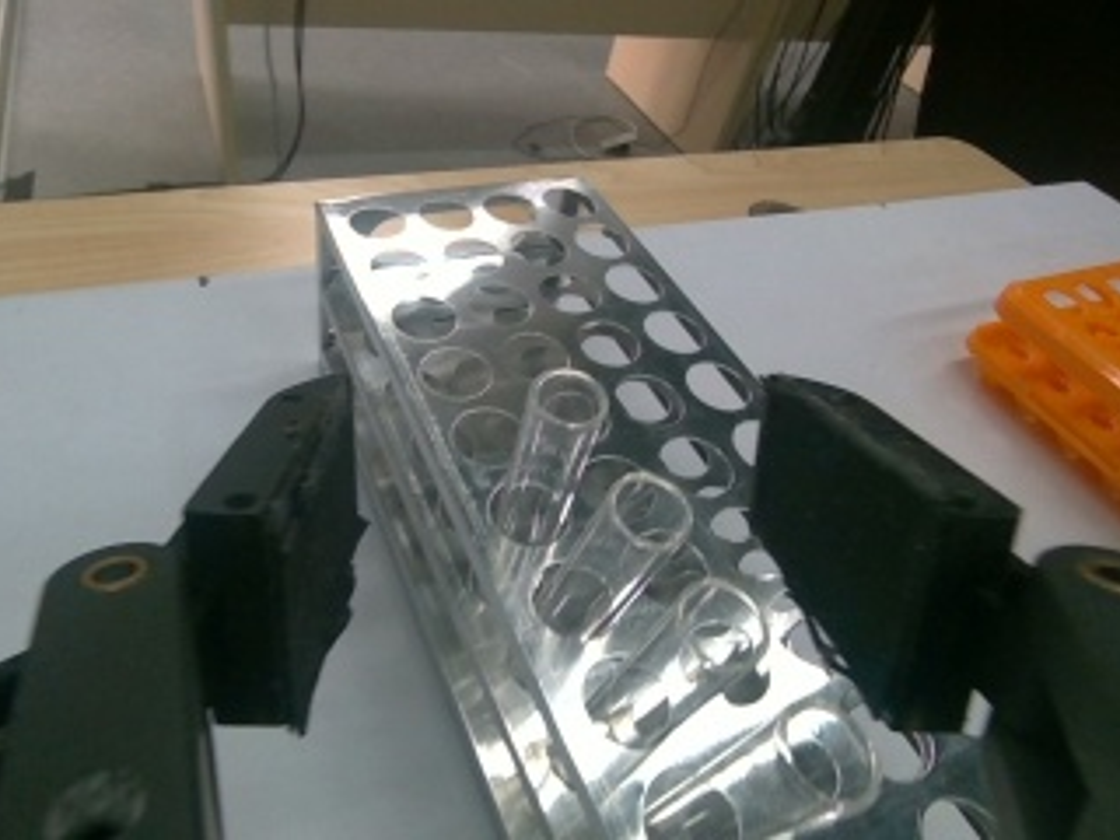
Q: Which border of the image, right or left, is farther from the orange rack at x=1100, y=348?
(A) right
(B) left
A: (B)
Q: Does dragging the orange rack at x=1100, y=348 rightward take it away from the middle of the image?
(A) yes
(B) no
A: (A)
